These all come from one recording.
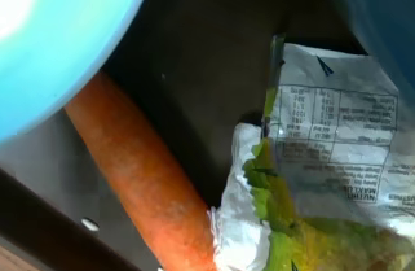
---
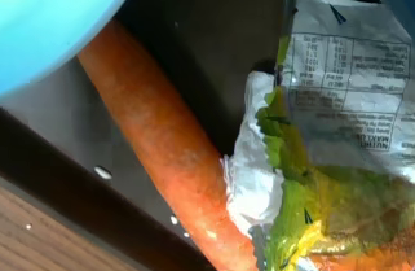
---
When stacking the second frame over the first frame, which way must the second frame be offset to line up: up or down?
Down.

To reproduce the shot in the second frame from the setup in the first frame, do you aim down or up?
Down.

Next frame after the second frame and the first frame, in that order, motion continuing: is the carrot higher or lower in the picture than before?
Lower.

